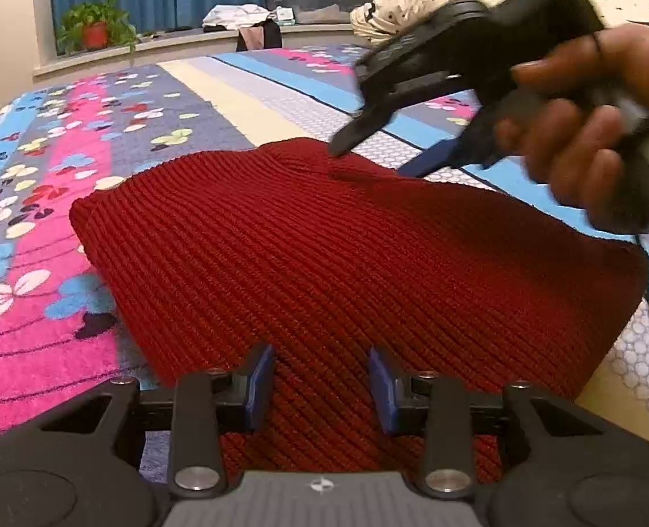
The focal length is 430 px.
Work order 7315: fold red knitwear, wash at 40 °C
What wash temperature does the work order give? 40 °C
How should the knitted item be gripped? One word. Gently
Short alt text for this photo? Grippers handling a red knitted garment on a bed
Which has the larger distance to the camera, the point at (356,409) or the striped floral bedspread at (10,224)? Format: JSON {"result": "striped floral bedspread at (10,224)"}
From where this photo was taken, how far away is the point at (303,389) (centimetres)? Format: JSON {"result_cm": 15.7}
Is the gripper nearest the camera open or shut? Open
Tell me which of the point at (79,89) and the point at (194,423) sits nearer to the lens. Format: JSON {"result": "point at (194,423)"}
